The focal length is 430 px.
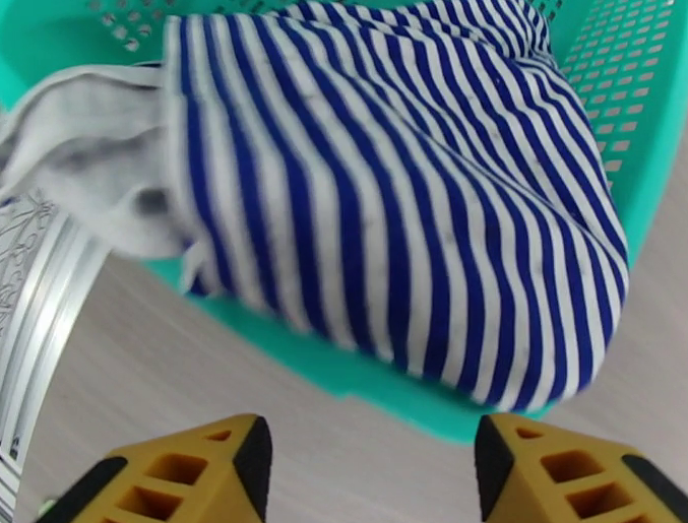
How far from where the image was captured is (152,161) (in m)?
0.100

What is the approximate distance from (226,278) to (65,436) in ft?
0.703

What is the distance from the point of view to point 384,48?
130 millimetres

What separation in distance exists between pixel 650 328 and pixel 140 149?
32.0cm

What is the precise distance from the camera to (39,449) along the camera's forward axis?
199 millimetres

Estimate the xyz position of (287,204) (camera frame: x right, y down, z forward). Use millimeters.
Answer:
(-11, -11, 86)

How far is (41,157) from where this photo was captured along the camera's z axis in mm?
89

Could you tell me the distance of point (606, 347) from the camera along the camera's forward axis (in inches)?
4.52

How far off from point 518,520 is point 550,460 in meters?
0.013

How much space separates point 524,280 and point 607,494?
6.3 centimetres

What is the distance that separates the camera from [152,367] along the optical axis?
0.208 m

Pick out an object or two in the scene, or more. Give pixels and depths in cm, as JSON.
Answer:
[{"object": "teal basket", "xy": [639, 87], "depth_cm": 14.2}, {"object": "aluminium rail", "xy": [30, 322], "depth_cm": 19.9}]

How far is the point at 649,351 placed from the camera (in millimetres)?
245

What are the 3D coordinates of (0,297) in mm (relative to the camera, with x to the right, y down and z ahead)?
(-216, 27, 197)

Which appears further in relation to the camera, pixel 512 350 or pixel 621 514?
pixel 512 350

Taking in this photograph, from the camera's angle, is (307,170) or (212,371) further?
(212,371)

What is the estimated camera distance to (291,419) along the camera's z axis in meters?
0.217

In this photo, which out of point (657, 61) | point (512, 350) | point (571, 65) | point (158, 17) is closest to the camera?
point (512, 350)
